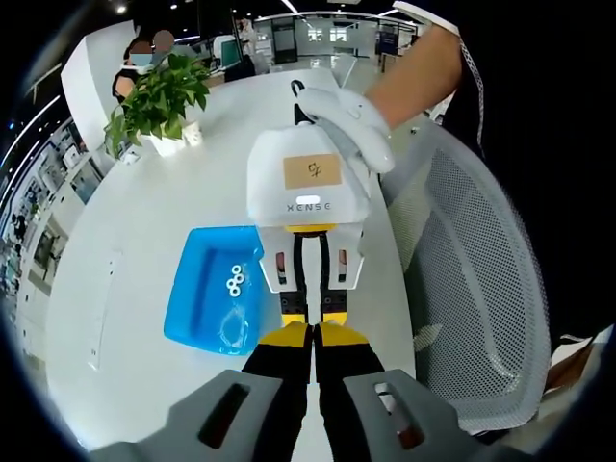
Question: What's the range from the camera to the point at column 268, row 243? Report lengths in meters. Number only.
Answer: 0.158

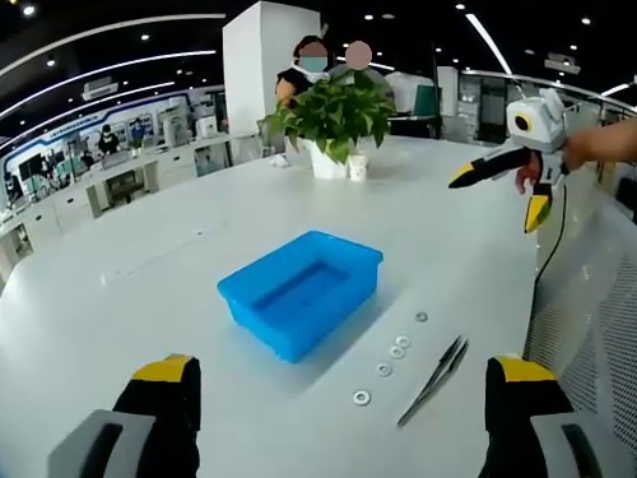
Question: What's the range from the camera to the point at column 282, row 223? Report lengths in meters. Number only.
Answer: 0.551

